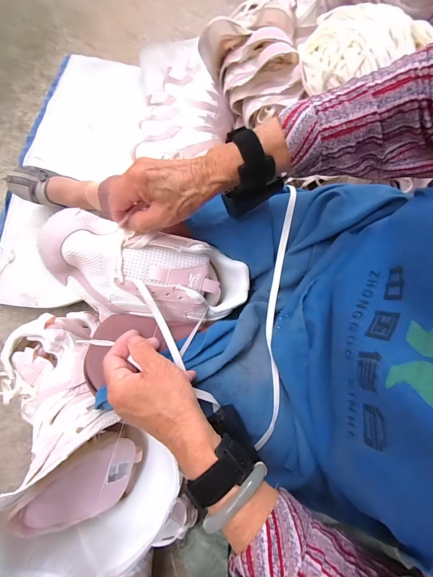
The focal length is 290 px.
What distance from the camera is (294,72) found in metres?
0.538

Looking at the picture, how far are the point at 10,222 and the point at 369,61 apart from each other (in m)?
0.850

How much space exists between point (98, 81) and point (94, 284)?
2.776ft

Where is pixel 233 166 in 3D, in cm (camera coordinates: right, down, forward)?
(1.6, -11.8, 27.4)

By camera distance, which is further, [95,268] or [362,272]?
[95,268]

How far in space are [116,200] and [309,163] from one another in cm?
20.0

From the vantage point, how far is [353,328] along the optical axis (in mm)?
252

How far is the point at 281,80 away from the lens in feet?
1.846

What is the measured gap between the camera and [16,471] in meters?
0.633

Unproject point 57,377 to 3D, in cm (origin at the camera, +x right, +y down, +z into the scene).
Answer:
(-24.0, 13.5, 42.2)

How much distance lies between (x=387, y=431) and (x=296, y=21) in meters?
0.912

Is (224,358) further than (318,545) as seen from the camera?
Yes

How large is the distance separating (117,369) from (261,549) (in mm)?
178

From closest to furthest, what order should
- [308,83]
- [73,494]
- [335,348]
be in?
[335,348] < [73,494] < [308,83]

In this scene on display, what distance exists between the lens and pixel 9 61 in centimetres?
86.3

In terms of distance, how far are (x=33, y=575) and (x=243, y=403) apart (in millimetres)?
239

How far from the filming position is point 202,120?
66.3cm

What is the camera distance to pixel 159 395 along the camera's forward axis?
24.7 centimetres

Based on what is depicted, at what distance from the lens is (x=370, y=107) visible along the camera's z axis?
0.805ft

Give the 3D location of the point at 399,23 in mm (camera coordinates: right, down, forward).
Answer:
(302, -439, 481)

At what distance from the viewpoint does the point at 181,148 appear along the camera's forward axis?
25.93 inches

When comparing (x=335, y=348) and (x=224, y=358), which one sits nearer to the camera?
(x=335, y=348)

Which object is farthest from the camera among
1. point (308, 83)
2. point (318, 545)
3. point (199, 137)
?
point (199, 137)
